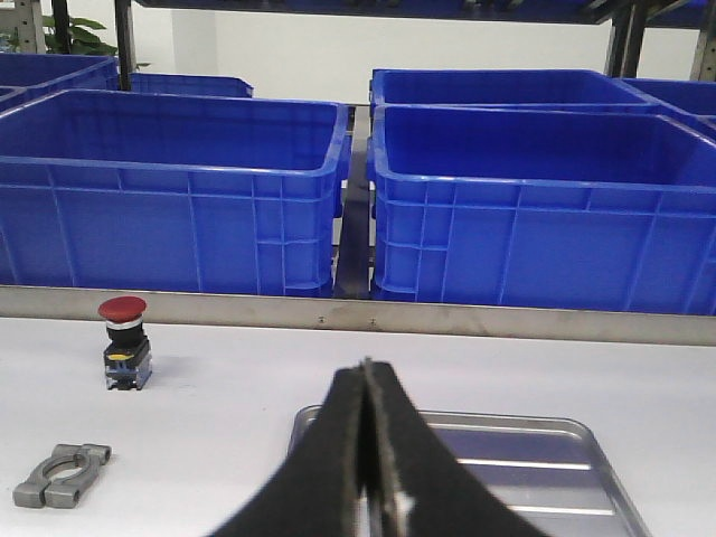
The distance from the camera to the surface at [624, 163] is 82.3 cm.
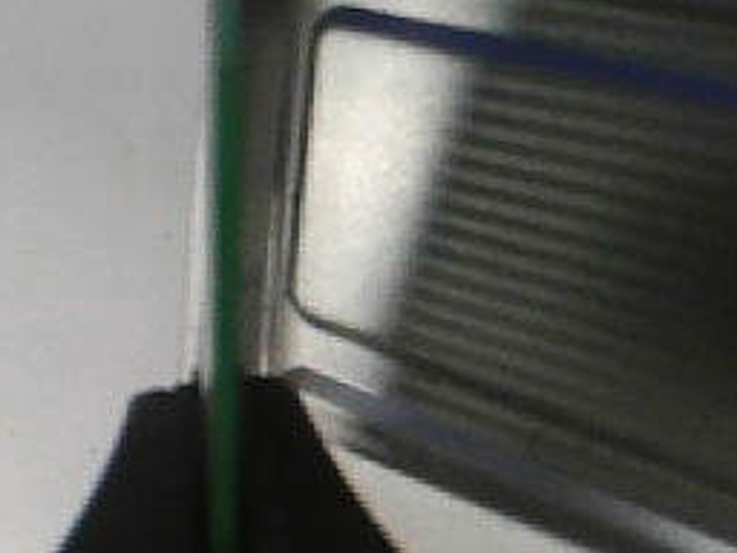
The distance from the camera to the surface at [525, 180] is 14.7 cm.
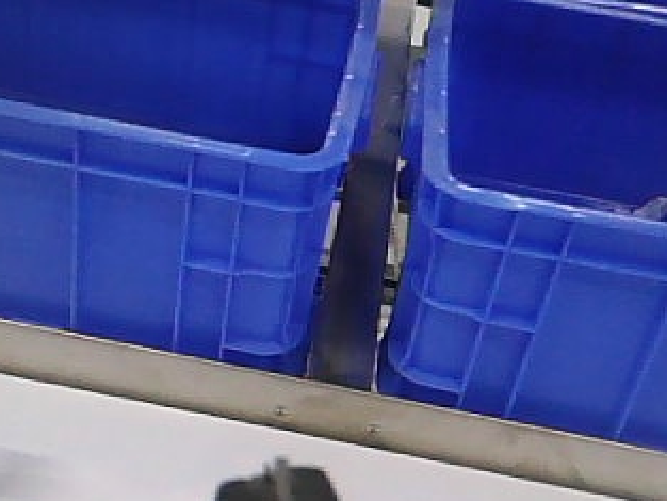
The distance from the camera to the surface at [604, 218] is 54.5 cm.
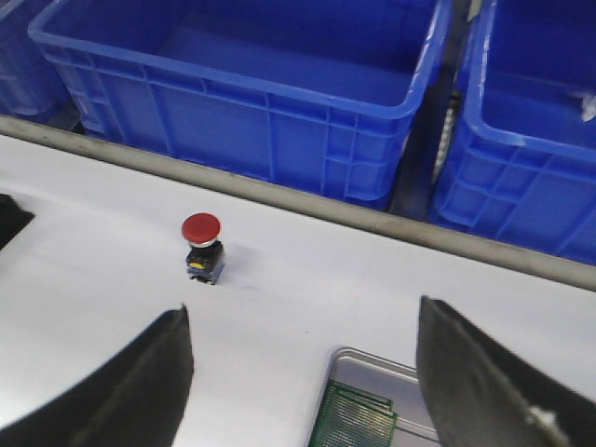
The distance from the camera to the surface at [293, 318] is 47.1 cm.
